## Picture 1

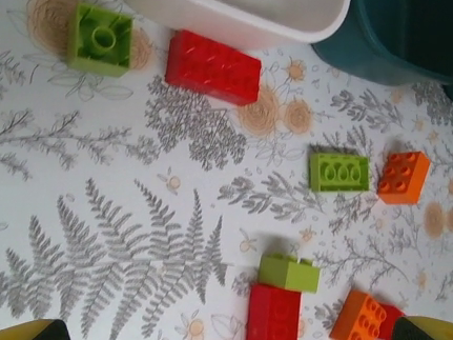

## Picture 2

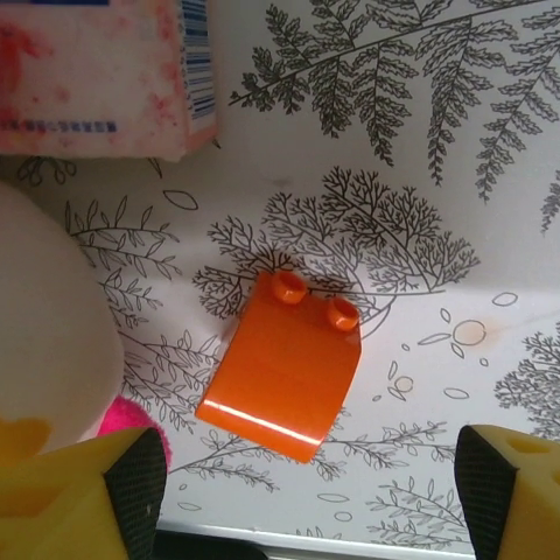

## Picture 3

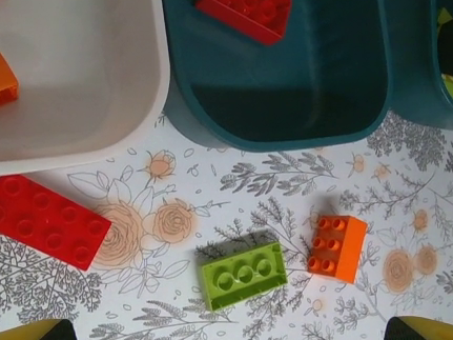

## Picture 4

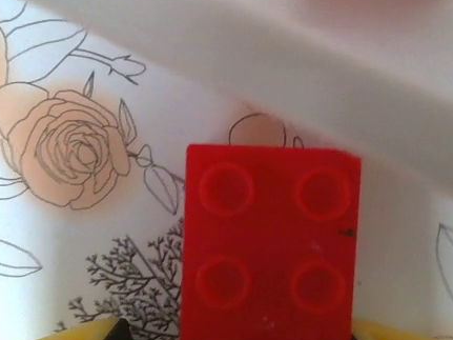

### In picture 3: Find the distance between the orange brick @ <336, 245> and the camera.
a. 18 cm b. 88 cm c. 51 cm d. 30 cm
d

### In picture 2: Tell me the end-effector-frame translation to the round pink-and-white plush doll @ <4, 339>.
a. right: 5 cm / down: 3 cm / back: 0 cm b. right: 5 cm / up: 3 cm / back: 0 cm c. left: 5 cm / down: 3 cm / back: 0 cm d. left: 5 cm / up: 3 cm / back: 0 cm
d

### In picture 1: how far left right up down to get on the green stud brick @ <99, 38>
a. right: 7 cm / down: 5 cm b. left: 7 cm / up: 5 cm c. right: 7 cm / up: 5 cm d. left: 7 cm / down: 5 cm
b

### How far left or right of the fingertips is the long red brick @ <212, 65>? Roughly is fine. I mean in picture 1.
Left: 1 cm

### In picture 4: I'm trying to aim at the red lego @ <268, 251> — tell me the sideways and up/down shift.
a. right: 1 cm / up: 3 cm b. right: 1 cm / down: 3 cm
a

